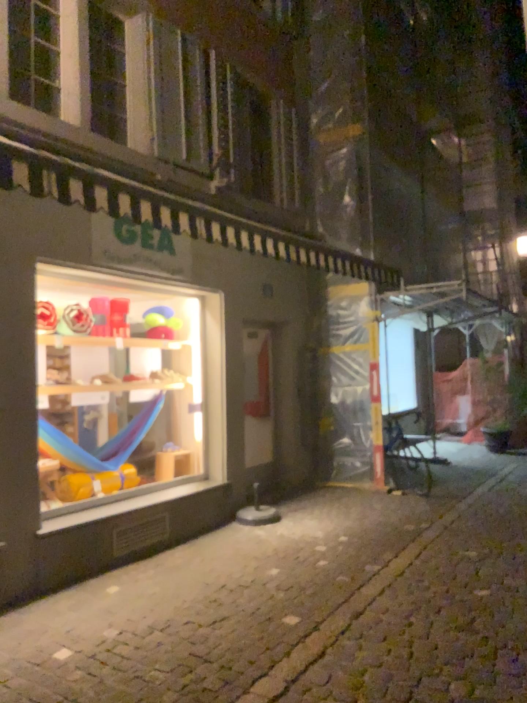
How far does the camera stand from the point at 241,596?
13.5ft

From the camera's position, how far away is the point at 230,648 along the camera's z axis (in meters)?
3.38

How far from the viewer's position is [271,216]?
15.6 feet

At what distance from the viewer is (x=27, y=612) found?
3883 mm

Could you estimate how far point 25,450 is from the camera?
4.23m

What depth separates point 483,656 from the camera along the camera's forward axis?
3.22 m

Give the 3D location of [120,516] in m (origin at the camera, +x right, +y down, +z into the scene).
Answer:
(-1.16, 1.41, 4.84)

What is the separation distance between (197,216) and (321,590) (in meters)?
2.75

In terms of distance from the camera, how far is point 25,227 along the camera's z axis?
14.3ft

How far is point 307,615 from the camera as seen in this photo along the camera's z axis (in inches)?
150

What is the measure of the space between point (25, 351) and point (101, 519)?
1.47m

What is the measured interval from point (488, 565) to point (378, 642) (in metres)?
1.50

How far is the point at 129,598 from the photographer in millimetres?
4082

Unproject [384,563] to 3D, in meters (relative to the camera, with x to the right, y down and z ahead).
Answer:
(0.96, 1.73, 4.67)

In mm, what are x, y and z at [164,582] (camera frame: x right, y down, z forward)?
(-723, 1765, 4375)

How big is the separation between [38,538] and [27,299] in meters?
1.72
